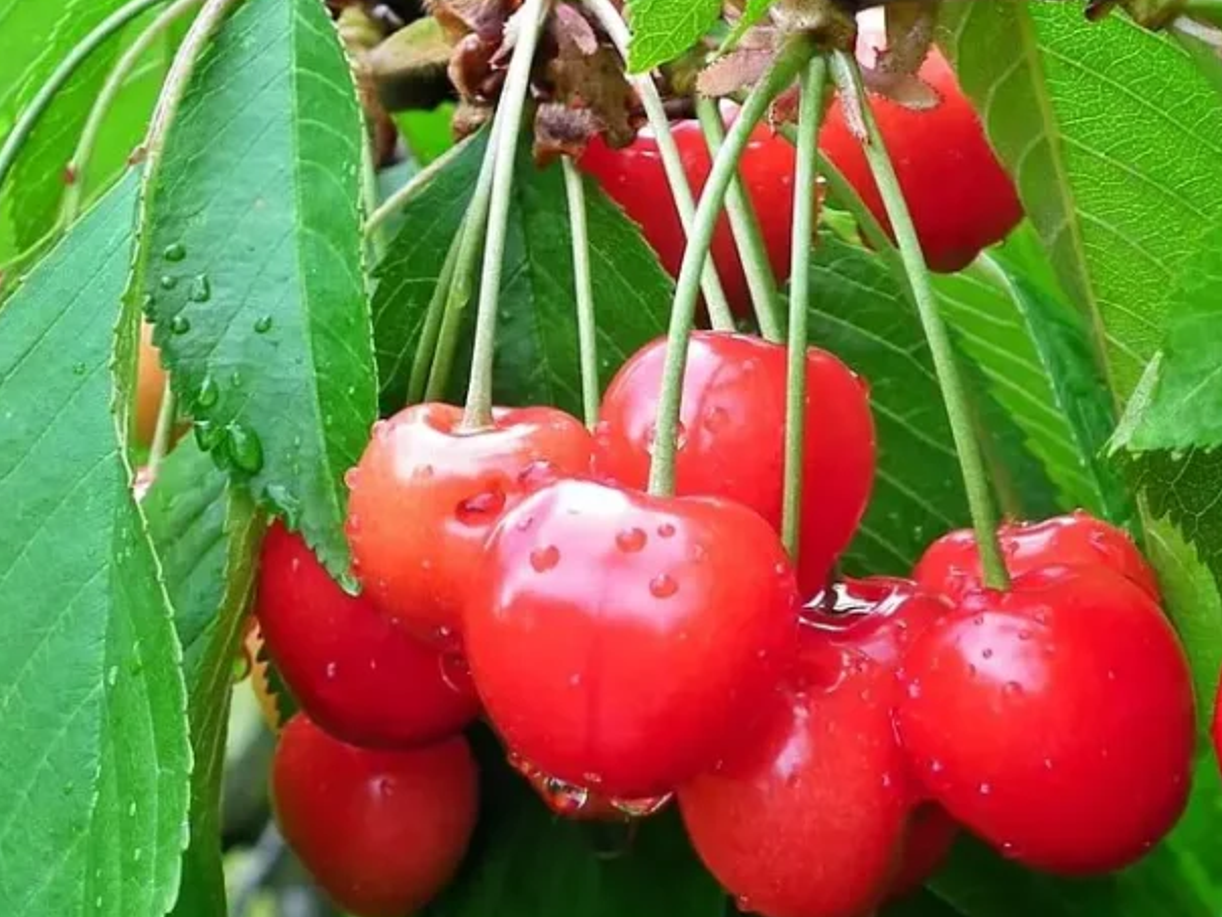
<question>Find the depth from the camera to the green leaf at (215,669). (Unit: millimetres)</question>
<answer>Approx. 249 mm</answer>
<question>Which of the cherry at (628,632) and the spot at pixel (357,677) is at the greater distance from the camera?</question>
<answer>The spot at pixel (357,677)</answer>
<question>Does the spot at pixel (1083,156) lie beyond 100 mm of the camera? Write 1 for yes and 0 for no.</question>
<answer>1</answer>
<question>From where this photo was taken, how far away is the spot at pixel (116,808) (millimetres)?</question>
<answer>Approx. 227 mm</answer>
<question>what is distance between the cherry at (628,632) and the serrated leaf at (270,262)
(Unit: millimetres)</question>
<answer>Approx. 43 mm</answer>
